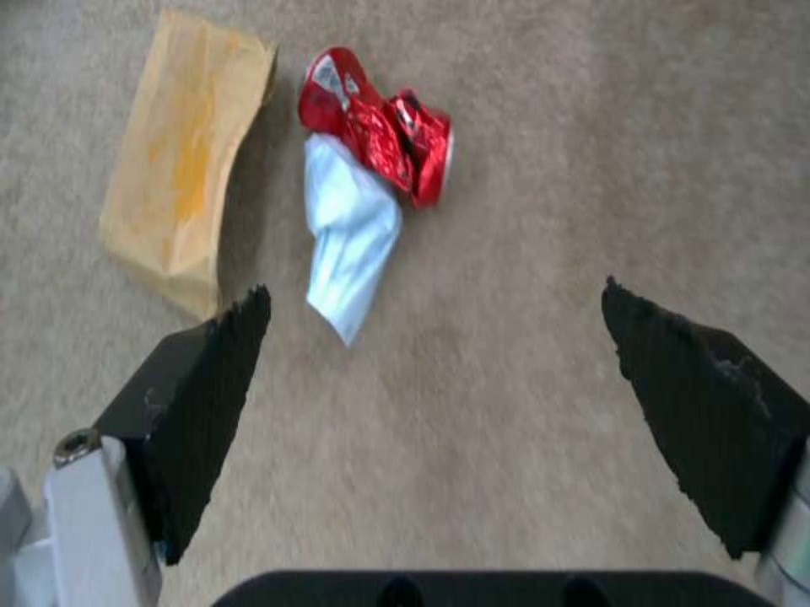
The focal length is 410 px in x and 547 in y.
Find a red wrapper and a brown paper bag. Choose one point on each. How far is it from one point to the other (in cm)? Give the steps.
Red wrapper: pixel (401, 137), depth ≈ 30.8 cm
Brown paper bag: pixel (206, 78), depth ≈ 29.1 cm
Difference across the image ≈ 14.1 cm
Depth difference = 30.8 − 29.1 = 1.7 cm
Straight-line distance = √(difference across the image² + depth difference²) = √(14.1² + 1.7²) = 14.2 cm
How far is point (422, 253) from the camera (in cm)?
33.3
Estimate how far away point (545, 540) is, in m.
0.298
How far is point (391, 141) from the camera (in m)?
0.307
